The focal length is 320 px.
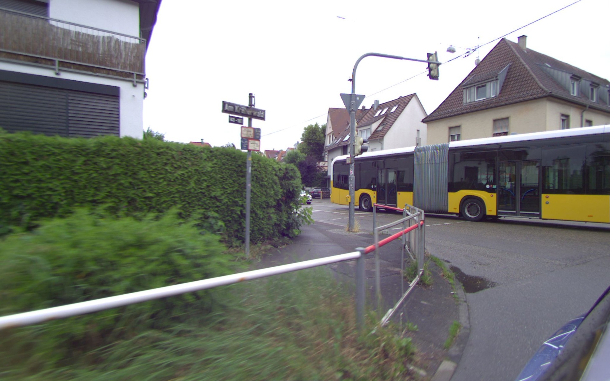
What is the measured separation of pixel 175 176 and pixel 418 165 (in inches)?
495

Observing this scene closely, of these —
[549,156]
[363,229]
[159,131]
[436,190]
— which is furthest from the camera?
[159,131]

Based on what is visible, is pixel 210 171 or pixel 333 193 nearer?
pixel 210 171

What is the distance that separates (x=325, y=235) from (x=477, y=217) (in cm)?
800

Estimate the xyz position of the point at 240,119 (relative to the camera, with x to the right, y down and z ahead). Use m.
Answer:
(-1.06, -1.14, 5.54)

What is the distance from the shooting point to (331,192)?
68.2 feet

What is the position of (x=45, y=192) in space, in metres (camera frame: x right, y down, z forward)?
(-3.35, 0.07, 4.14)

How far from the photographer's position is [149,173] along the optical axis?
486 centimetres

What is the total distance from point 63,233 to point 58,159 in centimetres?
98

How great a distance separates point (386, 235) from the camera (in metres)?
8.74

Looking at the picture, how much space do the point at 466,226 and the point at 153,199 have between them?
10.0m

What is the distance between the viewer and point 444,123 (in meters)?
28.8

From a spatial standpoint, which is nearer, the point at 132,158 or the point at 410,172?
the point at 132,158

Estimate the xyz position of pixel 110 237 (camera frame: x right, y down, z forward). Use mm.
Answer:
(-2790, 705, 4613)

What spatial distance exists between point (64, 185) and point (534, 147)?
13.7m

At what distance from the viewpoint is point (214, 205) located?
5619 millimetres

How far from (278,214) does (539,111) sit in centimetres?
2333

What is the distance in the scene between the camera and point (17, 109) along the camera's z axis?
7.38 meters

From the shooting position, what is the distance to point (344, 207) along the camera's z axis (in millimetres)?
20972

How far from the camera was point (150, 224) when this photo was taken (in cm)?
491

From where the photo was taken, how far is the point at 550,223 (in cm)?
1185

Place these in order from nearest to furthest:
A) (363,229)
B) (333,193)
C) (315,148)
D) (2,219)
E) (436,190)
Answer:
1. (2,219)
2. (363,229)
3. (436,190)
4. (333,193)
5. (315,148)

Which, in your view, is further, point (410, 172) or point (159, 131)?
point (159, 131)
